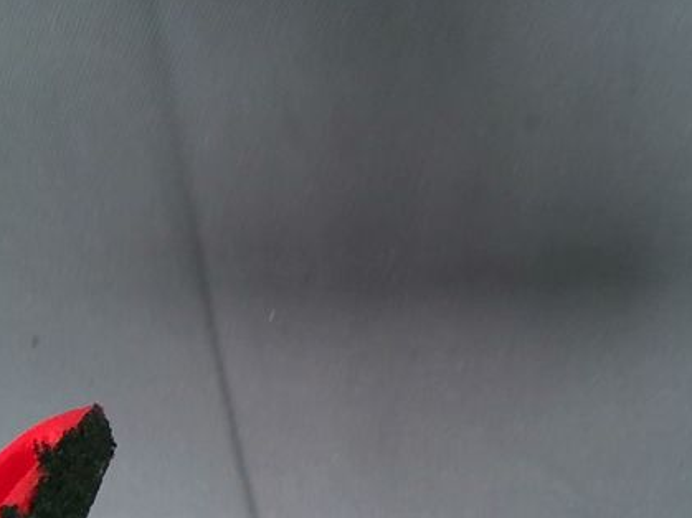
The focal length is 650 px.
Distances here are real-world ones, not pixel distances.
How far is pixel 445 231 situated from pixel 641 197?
41 mm

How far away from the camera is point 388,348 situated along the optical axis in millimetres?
153

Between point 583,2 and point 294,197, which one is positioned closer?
point 583,2

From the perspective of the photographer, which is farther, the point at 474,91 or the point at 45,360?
the point at 45,360

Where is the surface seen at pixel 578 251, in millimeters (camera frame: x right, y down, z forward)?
(51, -2, 138)

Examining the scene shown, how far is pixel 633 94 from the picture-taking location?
11.9 centimetres

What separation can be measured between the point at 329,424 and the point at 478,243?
0.07 metres

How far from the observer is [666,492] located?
183 mm

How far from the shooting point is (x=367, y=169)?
128 mm

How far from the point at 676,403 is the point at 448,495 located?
68 mm

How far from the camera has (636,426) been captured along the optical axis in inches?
6.61

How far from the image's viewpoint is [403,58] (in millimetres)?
117

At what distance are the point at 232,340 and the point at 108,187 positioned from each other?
4.5 centimetres

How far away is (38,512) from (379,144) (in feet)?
0.28

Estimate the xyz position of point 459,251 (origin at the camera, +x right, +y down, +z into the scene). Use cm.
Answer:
(2.5, -0.2, 13.8)

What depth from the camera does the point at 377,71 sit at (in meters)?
0.12

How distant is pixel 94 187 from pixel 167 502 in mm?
102

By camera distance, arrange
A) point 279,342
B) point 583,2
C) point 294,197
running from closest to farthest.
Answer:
point 583,2
point 294,197
point 279,342

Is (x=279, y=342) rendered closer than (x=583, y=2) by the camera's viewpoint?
No

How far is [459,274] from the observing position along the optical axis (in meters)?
0.14

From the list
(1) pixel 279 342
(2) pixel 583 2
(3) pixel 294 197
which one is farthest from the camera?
(1) pixel 279 342

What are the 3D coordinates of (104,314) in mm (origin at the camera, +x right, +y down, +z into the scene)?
(-55, 13, 149)

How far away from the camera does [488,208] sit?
0.13 m
